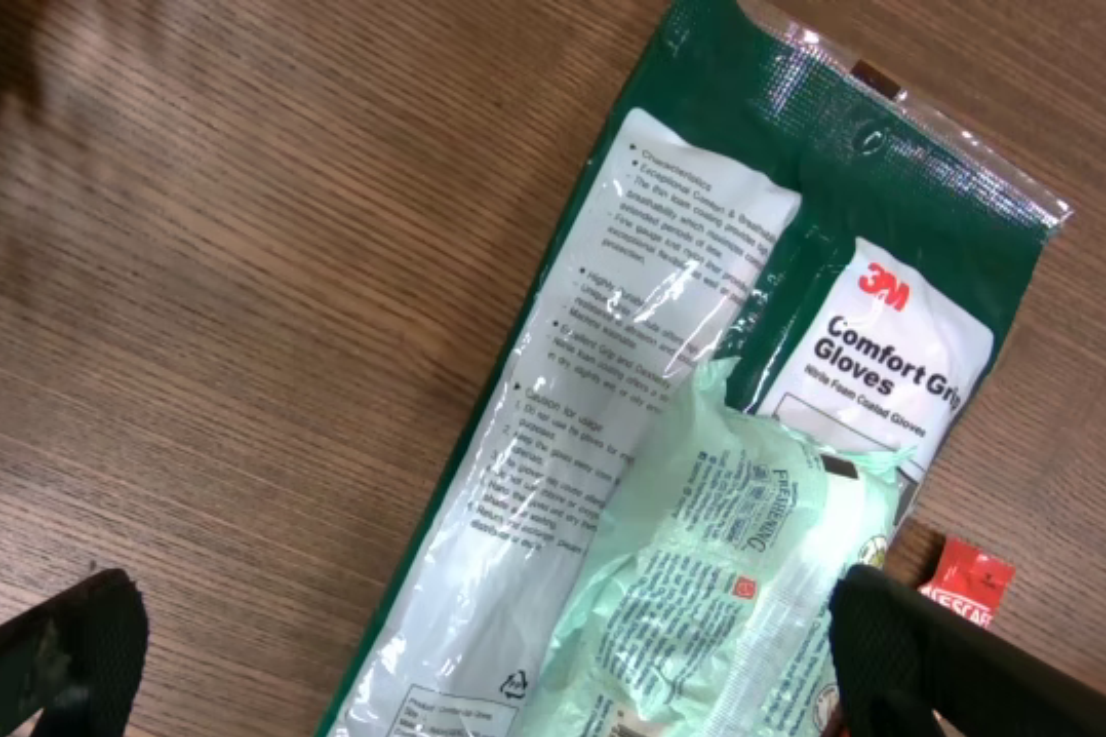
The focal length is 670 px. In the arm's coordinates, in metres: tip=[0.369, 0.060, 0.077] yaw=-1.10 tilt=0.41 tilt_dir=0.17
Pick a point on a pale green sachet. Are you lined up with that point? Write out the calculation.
Pale green sachet: at (747, 512)
Spot straight below the gripper: (447, 473)
Offset right in the image: about 0.065 m
Offset up in the image: about 0.000 m
Image right, in the arm's axes = (cos(yaw), sin(yaw)) = (cos(-1.10), sin(-1.10)) = (0.454, -0.891)
Image up, in the arm's axes = (-sin(yaw), cos(yaw)) = (0.891, 0.454)
Move = offset right * image right + offset up * image up = 0.065 * (0.454, -0.891) + 0.000 * (0.891, 0.454) = (0.030, -0.058) m
New position = tip + move = (0.369, 0.060) + (0.030, -0.058) = (0.399, 0.002) m
Distance to move = sqrt(0.030^2 + (-0.058)^2) = 0.065 m
Lined up (within 0.02 m)? 0.065 >= 0.02, so no
